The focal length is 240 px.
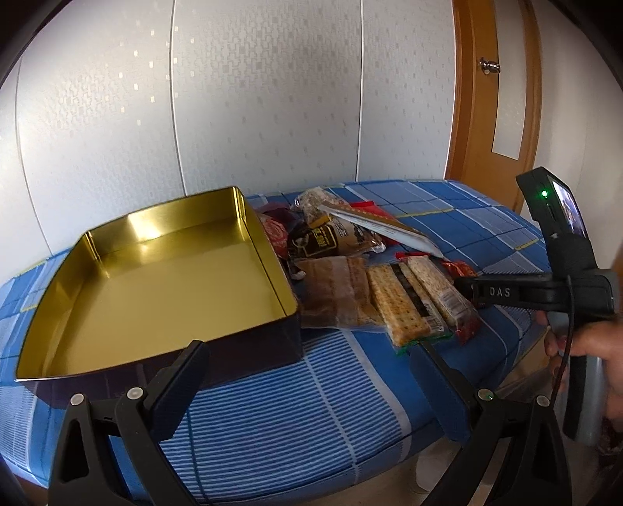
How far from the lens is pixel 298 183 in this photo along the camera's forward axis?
50.5cm

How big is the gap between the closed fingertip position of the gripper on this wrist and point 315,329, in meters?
0.066

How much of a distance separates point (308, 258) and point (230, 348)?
14.3 centimetres

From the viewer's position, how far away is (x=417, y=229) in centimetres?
33.7

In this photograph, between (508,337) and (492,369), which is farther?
(508,337)

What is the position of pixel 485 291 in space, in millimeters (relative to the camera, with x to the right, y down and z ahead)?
(138, 16, 151)

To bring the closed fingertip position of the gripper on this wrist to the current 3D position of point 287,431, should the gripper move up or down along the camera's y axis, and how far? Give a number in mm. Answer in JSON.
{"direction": "down", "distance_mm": 67}

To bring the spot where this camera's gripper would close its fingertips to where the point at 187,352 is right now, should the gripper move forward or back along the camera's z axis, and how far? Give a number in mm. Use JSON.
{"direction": "back", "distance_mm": 43}

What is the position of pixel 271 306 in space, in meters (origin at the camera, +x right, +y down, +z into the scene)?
(-0.036, 0.032, 0.216)

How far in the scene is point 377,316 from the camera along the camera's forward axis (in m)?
0.197

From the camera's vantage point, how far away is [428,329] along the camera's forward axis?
173mm

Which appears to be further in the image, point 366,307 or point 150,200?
point 150,200

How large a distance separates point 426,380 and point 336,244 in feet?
0.638

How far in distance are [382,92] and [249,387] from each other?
62.0cm

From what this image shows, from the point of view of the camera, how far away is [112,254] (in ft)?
0.936

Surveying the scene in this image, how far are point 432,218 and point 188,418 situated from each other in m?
0.433

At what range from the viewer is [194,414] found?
13.0 cm

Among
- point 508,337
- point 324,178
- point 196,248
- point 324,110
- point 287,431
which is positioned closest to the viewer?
point 287,431

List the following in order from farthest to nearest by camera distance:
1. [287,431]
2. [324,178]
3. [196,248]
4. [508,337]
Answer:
[324,178] → [196,248] → [508,337] → [287,431]

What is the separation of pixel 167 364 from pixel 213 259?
0.173m

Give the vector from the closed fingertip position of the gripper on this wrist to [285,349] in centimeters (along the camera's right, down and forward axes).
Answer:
(-1.6, 1.9, 2.5)

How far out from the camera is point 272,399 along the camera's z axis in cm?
14.5

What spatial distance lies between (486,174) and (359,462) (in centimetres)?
112.2

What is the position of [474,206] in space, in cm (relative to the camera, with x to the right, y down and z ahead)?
(38.2, -15.1, 44.8)

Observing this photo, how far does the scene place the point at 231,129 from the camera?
379 millimetres

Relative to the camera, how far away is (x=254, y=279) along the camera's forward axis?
24.5 centimetres

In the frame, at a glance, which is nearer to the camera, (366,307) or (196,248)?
(366,307)
